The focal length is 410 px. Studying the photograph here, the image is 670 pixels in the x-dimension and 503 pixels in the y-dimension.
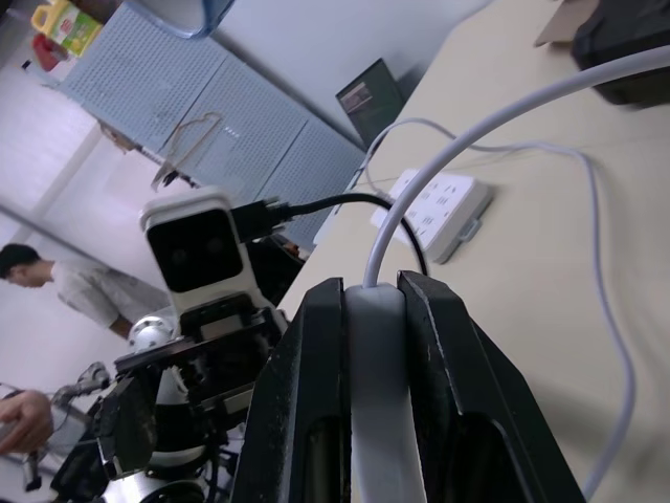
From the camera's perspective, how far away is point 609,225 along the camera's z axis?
261 mm

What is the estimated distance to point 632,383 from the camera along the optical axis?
7.93 inches

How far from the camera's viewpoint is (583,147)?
0.32 meters

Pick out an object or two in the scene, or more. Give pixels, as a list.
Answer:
- person [73,284]

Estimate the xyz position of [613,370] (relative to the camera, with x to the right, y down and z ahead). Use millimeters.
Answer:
(147, 62, 211)

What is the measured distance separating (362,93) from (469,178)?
38.38 inches

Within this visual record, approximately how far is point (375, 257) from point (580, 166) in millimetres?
283

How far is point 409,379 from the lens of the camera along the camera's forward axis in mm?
87

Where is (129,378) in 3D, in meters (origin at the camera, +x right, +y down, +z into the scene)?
(-0.079, 0.050, 0.162)

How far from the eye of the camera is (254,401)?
0.06 metres

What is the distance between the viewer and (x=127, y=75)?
1.53m

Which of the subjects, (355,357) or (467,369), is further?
(355,357)

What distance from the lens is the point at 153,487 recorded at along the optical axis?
0.830 ft

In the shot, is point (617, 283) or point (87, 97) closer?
point (617, 283)

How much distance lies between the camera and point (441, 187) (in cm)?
42.5

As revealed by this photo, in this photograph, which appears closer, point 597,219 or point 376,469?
point 376,469

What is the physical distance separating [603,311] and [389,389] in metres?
0.20

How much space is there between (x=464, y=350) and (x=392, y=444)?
0.113ft
